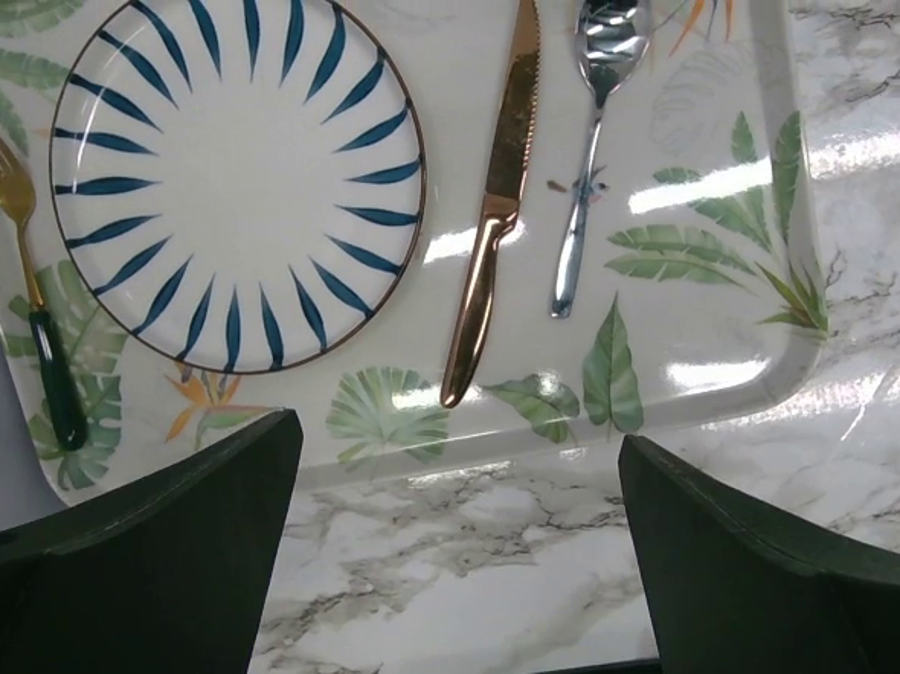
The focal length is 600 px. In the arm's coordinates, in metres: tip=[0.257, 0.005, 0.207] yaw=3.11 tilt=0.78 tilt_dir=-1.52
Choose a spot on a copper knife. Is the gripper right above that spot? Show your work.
Copper knife: pixel (519, 110)
Where the gripper would land: (492, 374)
Offset right in the image ~ 0.015 m
Offset up in the image ~ 0.139 m
Image right, in the arm's axes = (cos(yaw), sin(yaw)) = (cos(3.11), sin(3.11)) = (-1.000, 0.032)
Image up, in the arm's axes = (-sin(yaw), cos(yaw)) = (-0.032, -1.000)
Move = offset right * image right + offset up * image up = 0.015 * (-1.000, 0.032) + 0.139 * (-0.032, -1.000) = (-0.019, -0.139) m
Goal = tip + move = (0.257, 0.005) + (-0.019, -0.139) = (0.238, -0.134) m
Distance to move = sqrt((-0.019)**2 + (-0.139)**2) = 0.140 m
Lined up (within 0.02 m)? 0.140 >= 0.02, so no
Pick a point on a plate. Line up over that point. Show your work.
Plate: pixel (240, 166)
Where the gripper would land: (492, 374)
Offset right in the image ~ -0.135 m
Offset up in the image ~ 0.113 m
Image right, in the arm's axes = (cos(yaw), sin(yaw)) = (cos(3.11), sin(3.11)) = (-1.000, 0.032)
Image up, in the arm's axes = (-sin(yaw), cos(yaw)) = (-0.032, -1.000)
Move = offset right * image right + offset up * image up = -0.135 * (-1.000, 0.032) + 0.113 * (-0.032, -1.000) = (0.131, -0.117) m
Goal = tip + move = (0.257, 0.005) + (0.131, -0.117) = (0.388, -0.112) m
Distance to move = sqrt(0.131**2 + (-0.117)**2) = 0.176 m
Lined up before moving (within 0.02 m)? 0.176 >= 0.02, so no
